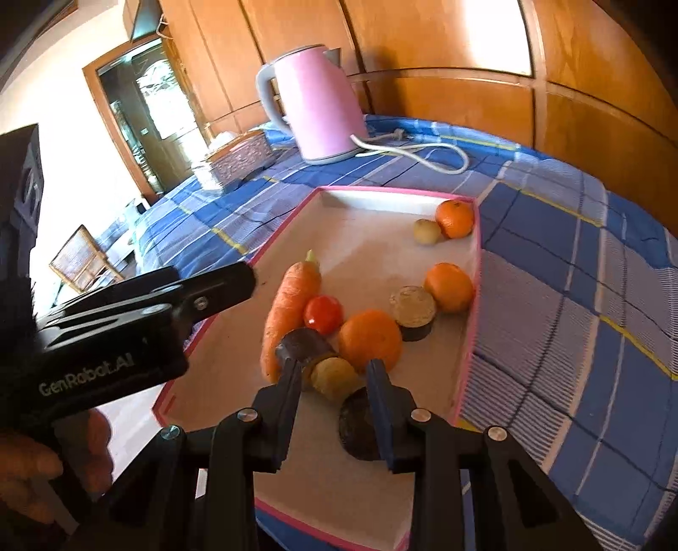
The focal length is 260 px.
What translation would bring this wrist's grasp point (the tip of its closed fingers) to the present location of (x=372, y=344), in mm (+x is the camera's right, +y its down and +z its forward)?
(22, -8, 18)

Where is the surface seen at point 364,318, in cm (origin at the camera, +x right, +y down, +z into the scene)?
(1.9, 1.4, 15.6)

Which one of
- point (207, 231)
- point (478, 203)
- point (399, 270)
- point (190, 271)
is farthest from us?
point (207, 231)

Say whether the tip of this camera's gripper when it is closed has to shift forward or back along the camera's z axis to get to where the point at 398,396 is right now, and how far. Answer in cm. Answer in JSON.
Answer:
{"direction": "back", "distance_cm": 4.2}

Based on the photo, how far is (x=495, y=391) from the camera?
136mm

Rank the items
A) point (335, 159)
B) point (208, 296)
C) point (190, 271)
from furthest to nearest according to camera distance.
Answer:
1. point (335, 159)
2. point (190, 271)
3. point (208, 296)

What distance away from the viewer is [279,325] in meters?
0.183

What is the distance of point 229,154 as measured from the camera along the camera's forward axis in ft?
1.550

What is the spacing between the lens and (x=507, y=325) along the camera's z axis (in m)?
0.164

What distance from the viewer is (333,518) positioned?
4.30 inches

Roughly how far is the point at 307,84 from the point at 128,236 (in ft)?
7.043

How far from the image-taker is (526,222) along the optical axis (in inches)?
9.03

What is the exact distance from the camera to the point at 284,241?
263 mm

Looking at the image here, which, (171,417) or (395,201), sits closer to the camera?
(171,417)

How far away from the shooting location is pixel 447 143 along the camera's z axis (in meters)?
0.420

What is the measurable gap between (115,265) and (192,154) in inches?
91.37

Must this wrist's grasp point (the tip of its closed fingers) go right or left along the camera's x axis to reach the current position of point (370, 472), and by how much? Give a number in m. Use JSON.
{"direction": "right", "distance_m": 0.021}

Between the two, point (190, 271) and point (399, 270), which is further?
point (190, 271)

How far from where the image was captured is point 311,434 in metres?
0.148

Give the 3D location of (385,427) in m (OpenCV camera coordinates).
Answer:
(0.017, 0.042, 0.075)

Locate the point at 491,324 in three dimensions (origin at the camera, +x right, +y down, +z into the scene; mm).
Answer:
(119, 21, 168)

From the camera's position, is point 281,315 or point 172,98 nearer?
point 281,315

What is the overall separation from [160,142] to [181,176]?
71.8 centimetres

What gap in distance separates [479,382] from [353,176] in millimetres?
342

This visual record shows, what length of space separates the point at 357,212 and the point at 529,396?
25.4 cm

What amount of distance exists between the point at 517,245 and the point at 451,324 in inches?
5.09

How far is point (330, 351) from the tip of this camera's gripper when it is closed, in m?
0.023
